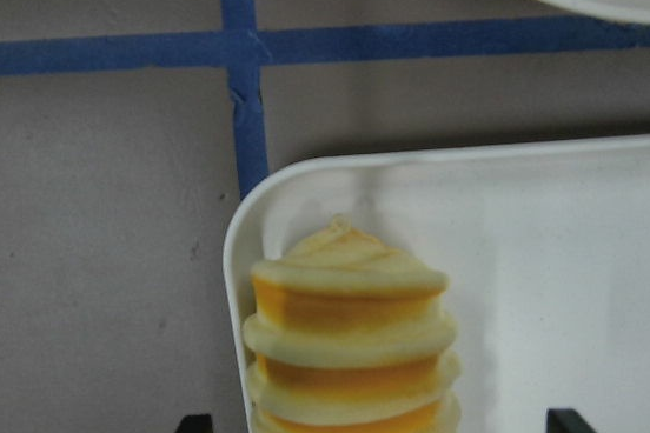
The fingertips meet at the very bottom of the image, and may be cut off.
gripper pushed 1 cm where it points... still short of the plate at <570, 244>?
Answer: Yes.
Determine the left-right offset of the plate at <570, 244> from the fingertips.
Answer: Roughly 6.4 cm right for the plate at <570, 244>.
